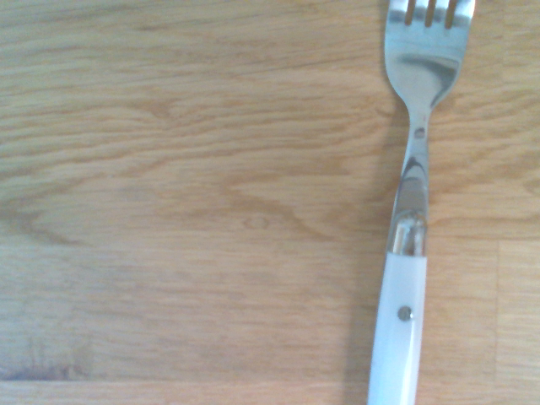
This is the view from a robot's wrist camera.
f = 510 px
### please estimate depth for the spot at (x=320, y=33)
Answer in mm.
I'd estimate 179 millimetres.

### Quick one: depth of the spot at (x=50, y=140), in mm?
Estimated at 185 millimetres.

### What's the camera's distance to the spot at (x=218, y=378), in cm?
The spot at (x=218, y=378) sits about 19.1 centimetres away.

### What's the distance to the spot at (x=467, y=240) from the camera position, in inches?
Maybe 7.2 inches.

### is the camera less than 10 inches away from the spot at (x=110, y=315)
yes

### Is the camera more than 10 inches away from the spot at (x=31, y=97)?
no

